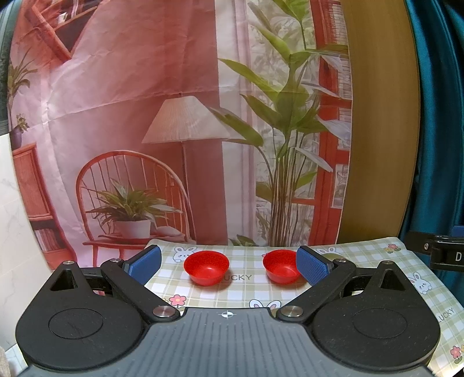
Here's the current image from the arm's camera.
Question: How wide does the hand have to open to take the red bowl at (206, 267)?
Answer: About 11.6 centimetres

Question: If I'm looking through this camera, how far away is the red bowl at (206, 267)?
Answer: About 59.2 centimetres

